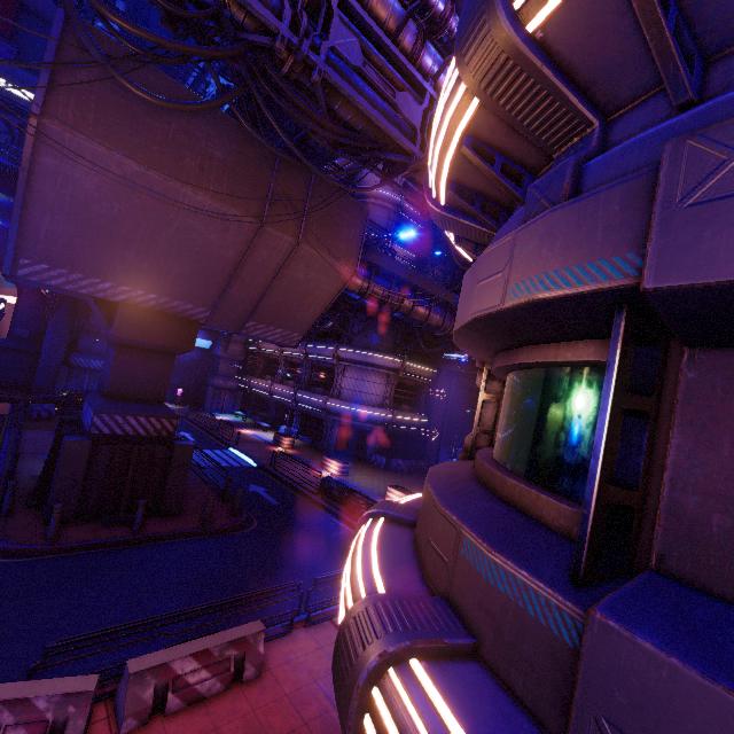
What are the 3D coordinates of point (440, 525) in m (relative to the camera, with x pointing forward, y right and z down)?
(3.11, 0.63, 1.34)

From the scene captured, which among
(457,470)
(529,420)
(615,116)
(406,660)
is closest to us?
(406,660)

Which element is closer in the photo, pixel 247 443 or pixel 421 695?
pixel 421 695

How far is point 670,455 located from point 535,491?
1.07 m

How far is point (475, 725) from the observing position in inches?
72.0

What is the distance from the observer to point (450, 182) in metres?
4.11

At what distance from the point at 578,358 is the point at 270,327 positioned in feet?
47.9

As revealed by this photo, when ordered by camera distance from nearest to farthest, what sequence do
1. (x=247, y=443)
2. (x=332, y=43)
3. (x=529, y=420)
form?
1. (x=529, y=420)
2. (x=332, y=43)
3. (x=247, y=443)

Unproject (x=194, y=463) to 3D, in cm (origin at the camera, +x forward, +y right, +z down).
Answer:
(1967, -925, 519)

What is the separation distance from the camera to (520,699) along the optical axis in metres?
2.02

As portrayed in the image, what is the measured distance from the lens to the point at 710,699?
1315 millimetres

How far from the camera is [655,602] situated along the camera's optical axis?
1704 mm

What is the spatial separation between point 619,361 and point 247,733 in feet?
27.5

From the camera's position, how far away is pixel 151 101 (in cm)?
782

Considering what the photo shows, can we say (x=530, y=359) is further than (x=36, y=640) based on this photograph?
No

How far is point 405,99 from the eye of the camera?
11.5 metres

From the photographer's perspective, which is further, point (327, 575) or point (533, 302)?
point (327, 575)

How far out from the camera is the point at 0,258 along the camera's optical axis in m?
30.8

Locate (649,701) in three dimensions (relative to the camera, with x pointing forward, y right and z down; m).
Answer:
(1.45, 1.11, 1.32)

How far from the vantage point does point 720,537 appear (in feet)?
5.77

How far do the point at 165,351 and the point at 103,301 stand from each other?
8.49 ft

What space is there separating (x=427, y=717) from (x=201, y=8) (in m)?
12.9

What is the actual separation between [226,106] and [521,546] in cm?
2807
